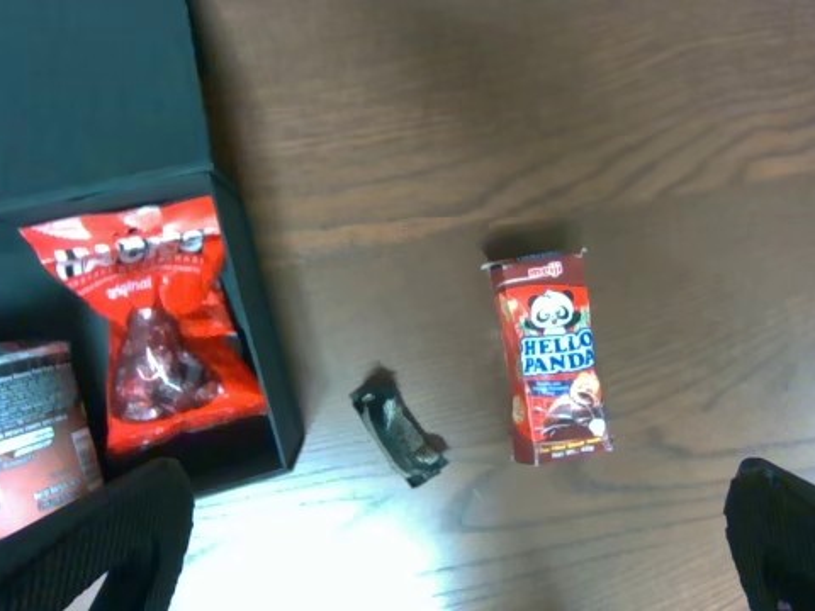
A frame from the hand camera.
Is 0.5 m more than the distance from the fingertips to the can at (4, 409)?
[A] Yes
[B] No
A
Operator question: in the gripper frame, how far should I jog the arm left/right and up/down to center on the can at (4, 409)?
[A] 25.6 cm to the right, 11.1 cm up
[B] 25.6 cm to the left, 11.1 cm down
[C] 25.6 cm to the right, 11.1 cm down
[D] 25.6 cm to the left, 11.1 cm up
B
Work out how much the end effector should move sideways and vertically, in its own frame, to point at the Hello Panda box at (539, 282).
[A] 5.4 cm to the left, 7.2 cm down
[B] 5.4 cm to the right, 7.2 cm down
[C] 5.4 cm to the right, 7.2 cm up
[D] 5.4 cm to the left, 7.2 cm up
B
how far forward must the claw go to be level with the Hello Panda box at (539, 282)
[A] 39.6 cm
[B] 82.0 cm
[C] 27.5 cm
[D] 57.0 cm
C
